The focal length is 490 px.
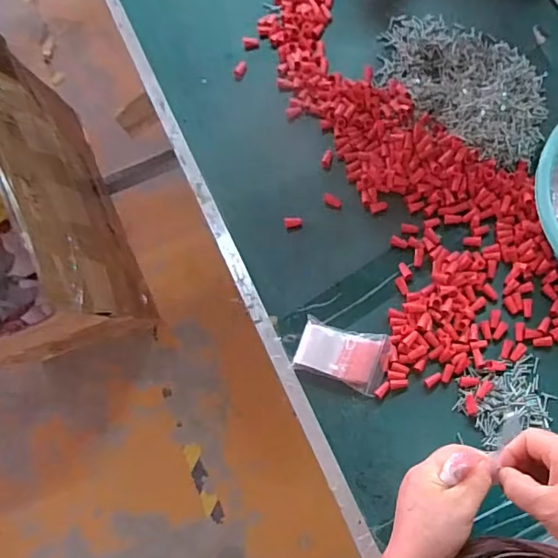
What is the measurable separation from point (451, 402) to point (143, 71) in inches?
26.82

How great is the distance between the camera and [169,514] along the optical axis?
52.82 inches

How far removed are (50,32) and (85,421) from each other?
54.98 inches

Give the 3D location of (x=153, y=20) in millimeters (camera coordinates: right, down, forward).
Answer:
(-171, -375, 935)

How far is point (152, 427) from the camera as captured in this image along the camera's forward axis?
58.08 inches

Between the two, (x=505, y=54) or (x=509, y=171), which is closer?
(x=509, y=171)

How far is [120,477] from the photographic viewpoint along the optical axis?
4.752 feet

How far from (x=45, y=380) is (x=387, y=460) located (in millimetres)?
1293

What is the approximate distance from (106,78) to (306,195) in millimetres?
1620

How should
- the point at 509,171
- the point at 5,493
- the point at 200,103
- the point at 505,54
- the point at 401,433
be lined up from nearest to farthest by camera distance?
1. the point at 401,433
2. the point at 509,171
3. the point at 505,54
4. the point at 200,103
5. the point at 5,493

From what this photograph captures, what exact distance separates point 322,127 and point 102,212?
0.878m

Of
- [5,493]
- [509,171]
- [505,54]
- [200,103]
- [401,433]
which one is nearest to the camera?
[401,433]

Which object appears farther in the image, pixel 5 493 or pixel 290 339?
pixel 5 493

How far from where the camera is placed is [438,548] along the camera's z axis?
12.66 inches

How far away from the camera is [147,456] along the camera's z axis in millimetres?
1441

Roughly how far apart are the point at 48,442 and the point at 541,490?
1.507 metres

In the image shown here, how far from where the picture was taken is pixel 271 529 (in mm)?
1225

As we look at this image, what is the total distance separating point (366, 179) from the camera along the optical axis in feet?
2.303

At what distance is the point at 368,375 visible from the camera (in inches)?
22.87

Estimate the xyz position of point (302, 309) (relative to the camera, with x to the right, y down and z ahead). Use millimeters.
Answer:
(37, 47, 663)

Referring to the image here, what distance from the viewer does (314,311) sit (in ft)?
2.127

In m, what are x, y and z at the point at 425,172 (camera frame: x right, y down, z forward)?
(0.198, -0.133, 0.668)
